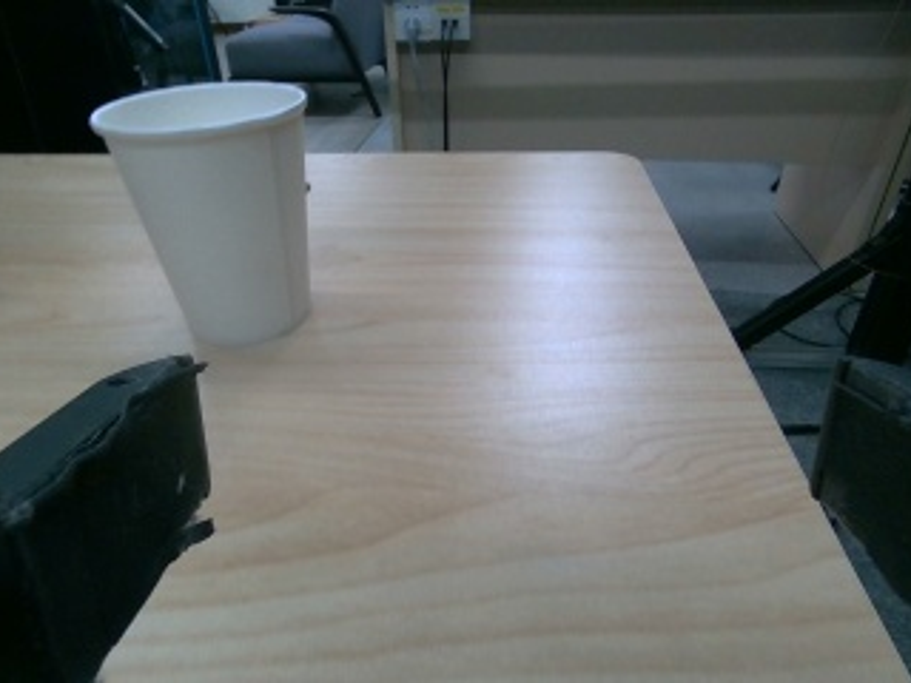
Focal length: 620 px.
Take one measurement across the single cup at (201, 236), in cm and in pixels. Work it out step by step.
Physical size ~ 10.9 cm
Edge pixels: (196, 83), (205, 342)
Size in pixels = sqrt((205 - 196)**2 + (342 - 83)**2) = 259 px
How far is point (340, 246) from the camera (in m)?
0.337
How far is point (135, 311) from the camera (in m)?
0.284
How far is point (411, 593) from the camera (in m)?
0.159
